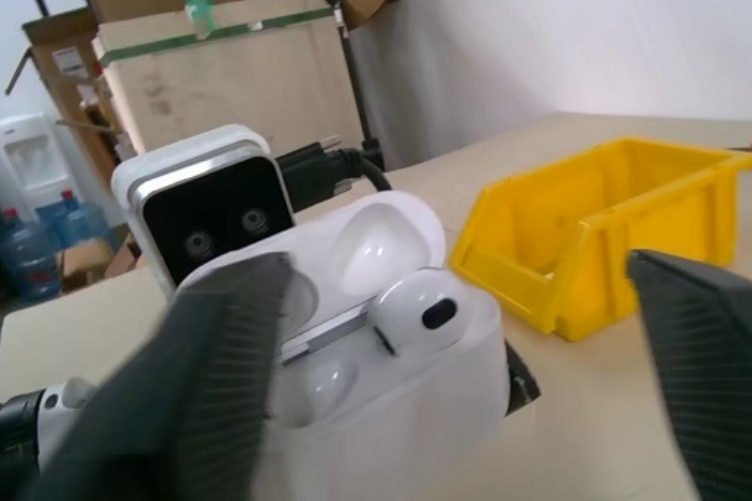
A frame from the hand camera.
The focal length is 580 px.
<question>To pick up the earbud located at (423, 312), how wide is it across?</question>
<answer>Approximately 2.0 cm</answer>
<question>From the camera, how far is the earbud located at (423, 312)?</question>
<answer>Approximately 11.2 cm</answer>
